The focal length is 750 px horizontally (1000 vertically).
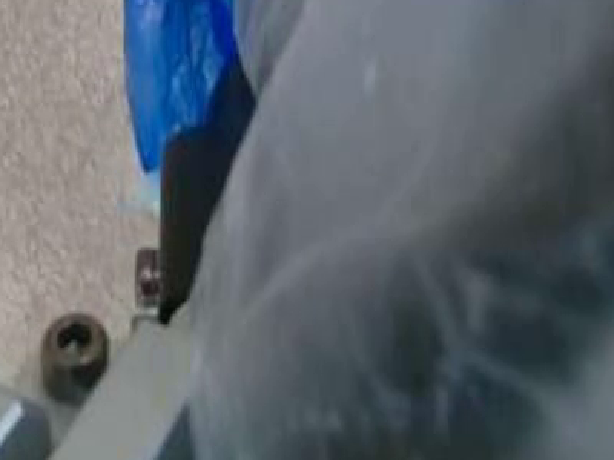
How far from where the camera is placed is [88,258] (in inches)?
17.76

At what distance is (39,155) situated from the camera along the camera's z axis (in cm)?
41.7

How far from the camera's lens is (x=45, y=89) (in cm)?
41.1

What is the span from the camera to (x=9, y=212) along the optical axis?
0.414m
